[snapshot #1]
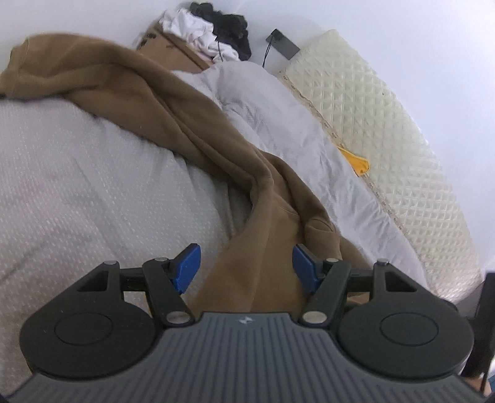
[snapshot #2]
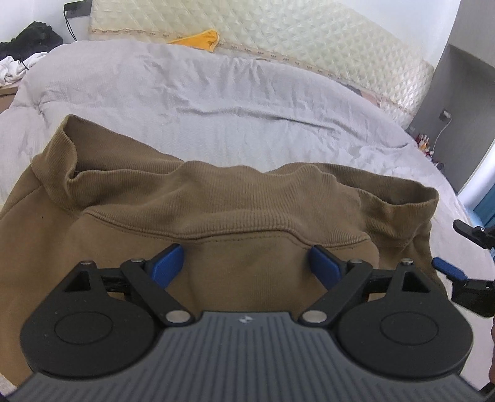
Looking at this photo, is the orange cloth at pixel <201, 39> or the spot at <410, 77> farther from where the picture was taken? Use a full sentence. Depth comparison of the orange cloth at pixel <201, 39> and the spot at <410, 77>: the farther is the spot at <410, 77>.
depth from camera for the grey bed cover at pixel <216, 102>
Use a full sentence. From where the picture was taken, the grey bed cover at pixel <216, 102> is about 0.611 m away.
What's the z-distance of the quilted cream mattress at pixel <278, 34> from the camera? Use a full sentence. In this image, the depth of the quilted cream mattress at pixel <278, 34> is roughly 0.842 m.
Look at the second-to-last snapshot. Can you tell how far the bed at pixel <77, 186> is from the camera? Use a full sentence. The camera sees the bed at pixel <77, 186> at a depth of 0.204 m.
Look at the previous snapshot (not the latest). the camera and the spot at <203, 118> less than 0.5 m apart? Yes.
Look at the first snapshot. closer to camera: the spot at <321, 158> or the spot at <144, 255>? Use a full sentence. Of the spot at <321, 158> and the spot at <144, 255>, nearest the camera position is the spot at <144, 255>.
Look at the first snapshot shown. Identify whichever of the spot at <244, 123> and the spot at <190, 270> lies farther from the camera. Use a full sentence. Depth comparison of the spot at <244, 123> and the spot at <190, 270>: the farther is the spot at <244, 123>.
